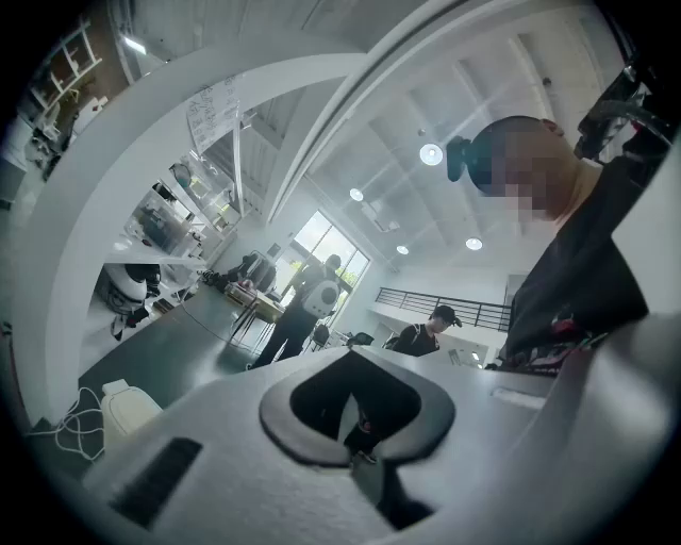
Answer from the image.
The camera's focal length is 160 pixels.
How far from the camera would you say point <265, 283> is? The distance between the lens and point <265, 283> is 463cm.
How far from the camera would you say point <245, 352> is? The distance between the lens and point <245, 352> is 190cm.
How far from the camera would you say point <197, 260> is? The distance between the lens and point <197, 260> is 164cm.
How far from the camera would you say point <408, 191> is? The distance between the lens and point <408, 191> is 455cm.
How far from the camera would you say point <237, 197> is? The distance between the lens and point <237, 197> is 150cm.
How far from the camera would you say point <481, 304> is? The distance between the lens and point <481, 304> is 415cm.
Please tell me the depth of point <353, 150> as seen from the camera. The distance from the camera to point <353, 150> is 419cm.
